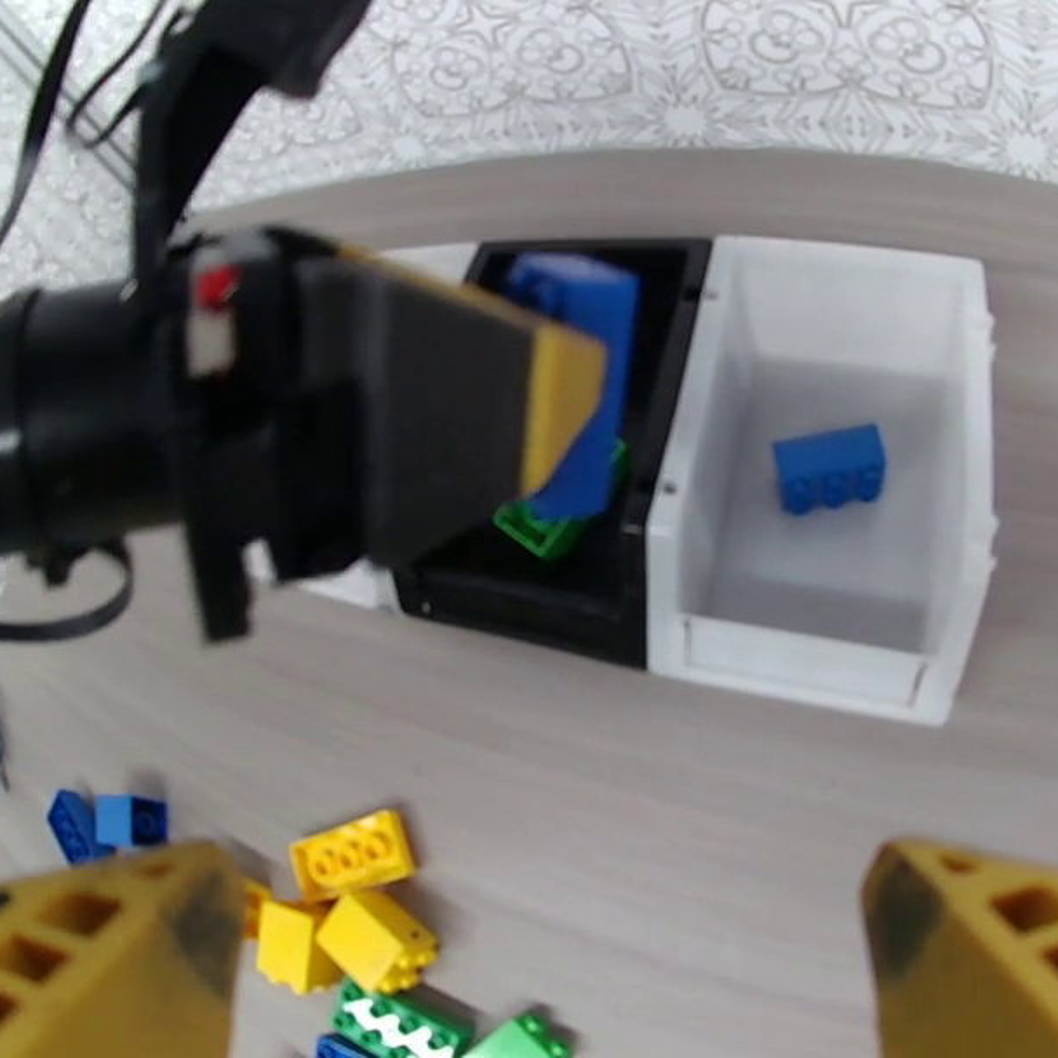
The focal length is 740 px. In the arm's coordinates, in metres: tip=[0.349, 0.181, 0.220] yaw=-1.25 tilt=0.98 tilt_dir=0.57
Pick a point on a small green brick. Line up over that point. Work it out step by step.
Small green brick: pixel (521, 1037)
Where the gripper would land: (749, 868)
Gap right in the image ≈ -0.093 m
Gap up in the image ≈ -0.074 m
Image right, in the arm's axes = (cos(yaw), sin(yaw)) = (cos(-1.25), sin(-1.25)) = (0.315, -0.949)
Image up, in the arm's axes = (-sin(yaw), cos(yaw)) = (0.949, 0.315)
Move = gap right × image right + gap up × image up = -0.093 × (0.315, -0.949) + (-0.074) × (0.949, 0.315) = (-0.100, 0.065) m
Target = tip + move = (0.349, 0.181) + (-0.100, 0.065) = (0.249, 0.246) m
Length of the move = √((-0.100)² + 0.065²) = 0.119 m
Lined up before moving (within 0.02 m)? 0.119 ≥ 0.02, so no
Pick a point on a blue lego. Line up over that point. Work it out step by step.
Blue lego: pixel (830, 468)
Where the gripper would land: (749, 868)
Gap right in the image ≈ 0.052 m
Gap up in the image ≈ 0.153 m
Image right, in the arm's axes = (cos(yaw), sin(yaw)) = (cos(-1.25), sin(-1.25)) = (0.315, -0.949)
Image up, in the arm's axes = (-sin(yaw), cos(yaw)) = (0.949, 0.315)
Move = gap right × image right + gap up × image up = 0.052 × (0.315, -0.949) + 0.153 × (0.949, 0.315) = (0.162, -0.001) m
Target = tip + move = (0.349, 0.181) + (0.162, -0.001) = (0.511, 0.180) m
Length of the move = √(0.162² + (-0.001)²) = 0.162 m
Lined up before moving (within 0.02 m)? 0.162 ≥ 0.02, so no
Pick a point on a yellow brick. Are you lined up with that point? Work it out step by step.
Yellow brick: pixel (381, 945)
Where the gripper would land: (749, 868)
Gap right in the image ≈ -0.151 m
Gap up in the image ≈ -0.035 m
Image right, in the arm's axes = (cos(yaw), sin(yaw)) = (cos(-1.25), sin(-1.25)) = (0.315, -0.949)
Image up, in the arm's axes = (-sin(yaw), cos(yaw)) = (0.949, 0.315)
Move = gap right × image right + gap up × image up = -0.151 × (0.315, -0.949) + (-0.035) × (0.949, 0.315) = (-0.081, 0.132) m
Target = tip + move = (0.349, 0.181) + (-0.081, 0.132) = (0.268, 0.313) m
Length of the move = √((-0.081)² + 0.132²) = 0.155 m
Lined up (within 0.02 m)? 0.155 ≥ 0.02, so no
